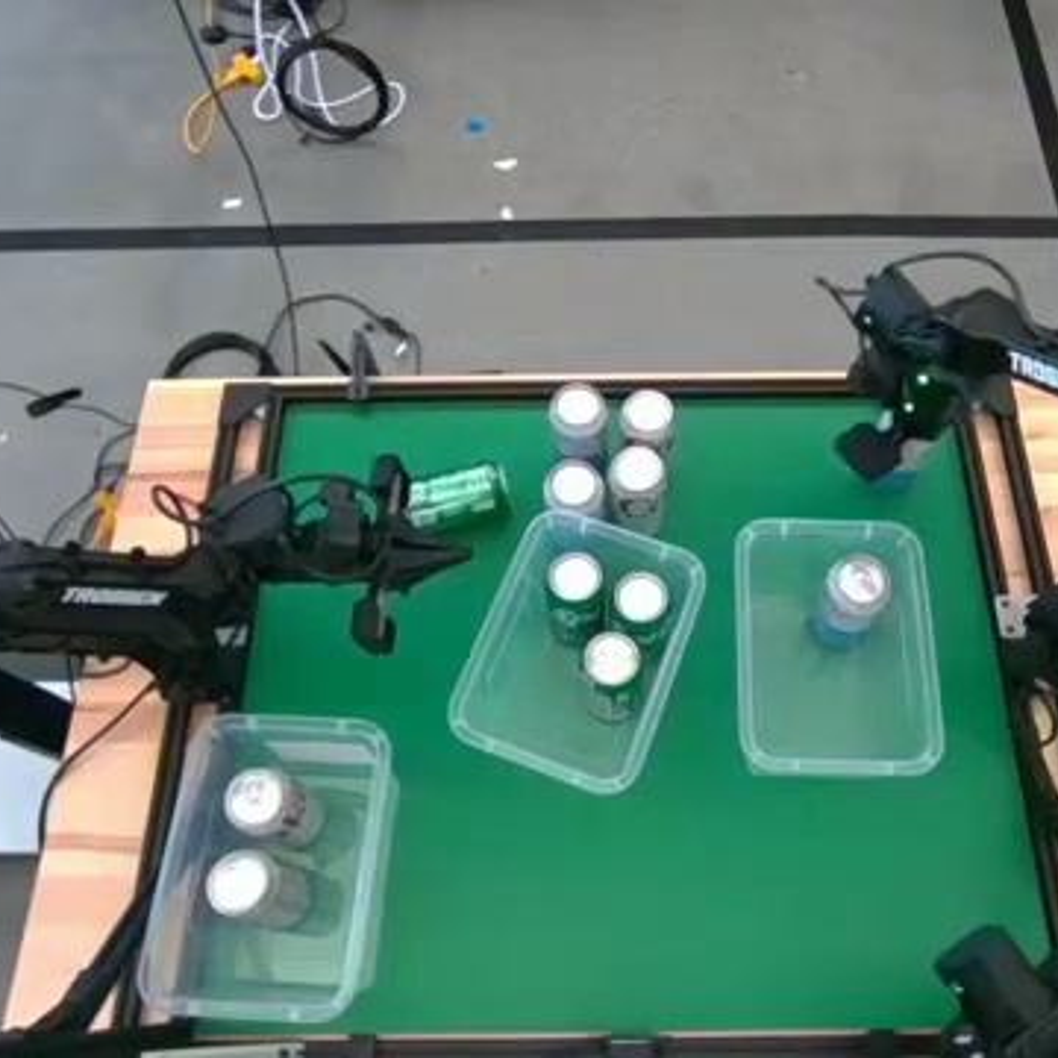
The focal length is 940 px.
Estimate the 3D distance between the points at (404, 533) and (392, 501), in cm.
5.1
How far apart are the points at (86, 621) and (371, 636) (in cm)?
25.1
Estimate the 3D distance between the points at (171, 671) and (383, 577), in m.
0.244
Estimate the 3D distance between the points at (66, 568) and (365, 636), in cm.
24.3
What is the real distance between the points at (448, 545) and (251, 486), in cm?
18.1
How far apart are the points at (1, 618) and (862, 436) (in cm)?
80.6
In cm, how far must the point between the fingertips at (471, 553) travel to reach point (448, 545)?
2.4
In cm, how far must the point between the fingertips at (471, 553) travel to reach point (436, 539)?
3.6
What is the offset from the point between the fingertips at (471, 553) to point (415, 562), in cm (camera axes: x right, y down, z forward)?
-5.0, 0.8, -1.5
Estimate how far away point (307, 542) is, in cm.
87.3
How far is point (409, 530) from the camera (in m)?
0.881
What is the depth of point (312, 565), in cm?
86.4
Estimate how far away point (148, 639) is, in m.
0.873
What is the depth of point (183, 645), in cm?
88.9
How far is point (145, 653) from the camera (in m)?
0.885
